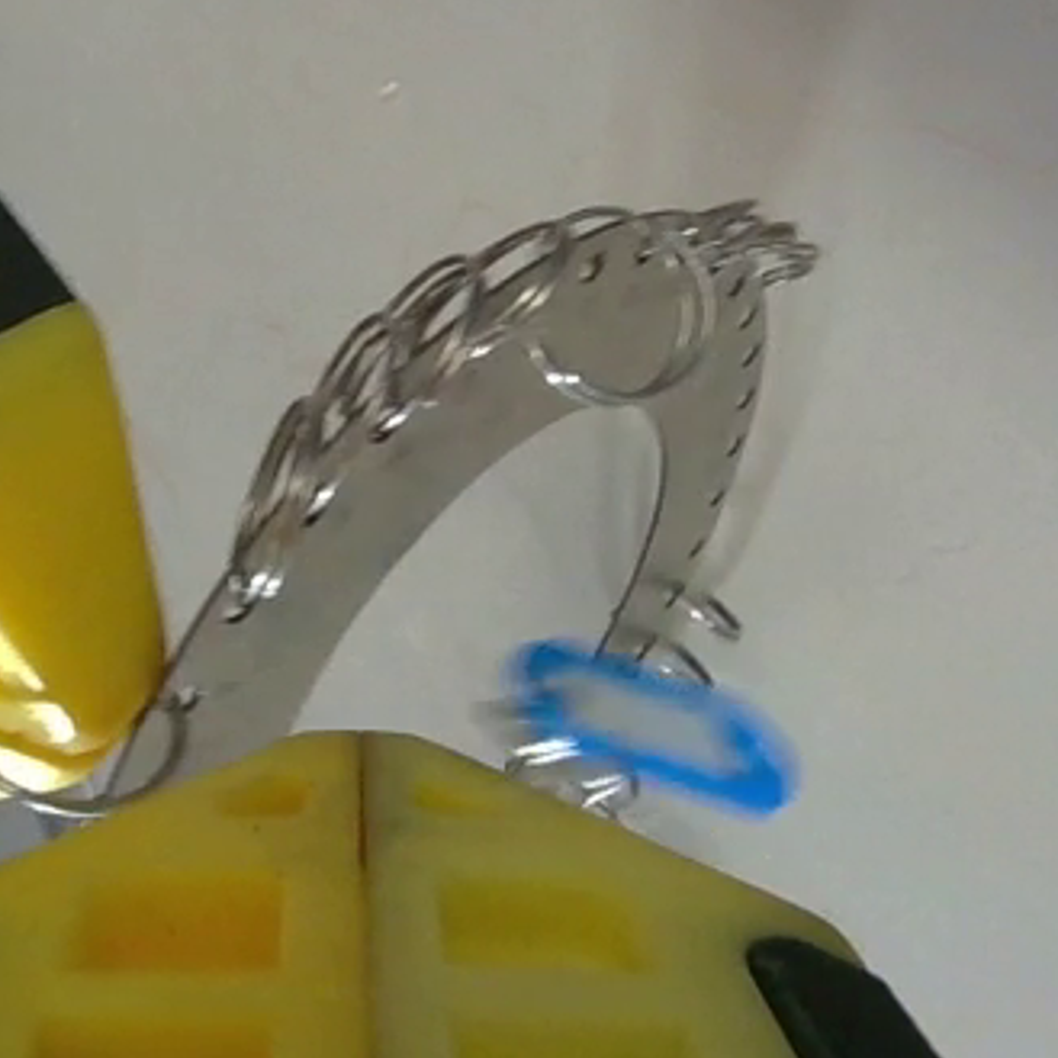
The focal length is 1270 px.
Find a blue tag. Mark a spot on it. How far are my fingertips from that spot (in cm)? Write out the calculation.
Where the fingertips would meet: pixel (362, 796), depth ≈ 9.4 cm
Blue tag: pixel (741, 747), depth ≈ 24.4 cm
Ahead = object depth − fingertip depth = 24.4 − 9.4 = 15.0 cm
Right of the fingertips ≈ 7.6 cm
Down from the fingertips ≈ 4.5 cm
Straight-line distance = √(ahead² + right² + down²) = √(15.0² + 7.6² + 4.5²) = 17.4 cm
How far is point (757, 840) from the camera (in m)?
0.240
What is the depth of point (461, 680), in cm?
27.8
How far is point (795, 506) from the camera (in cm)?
25.0
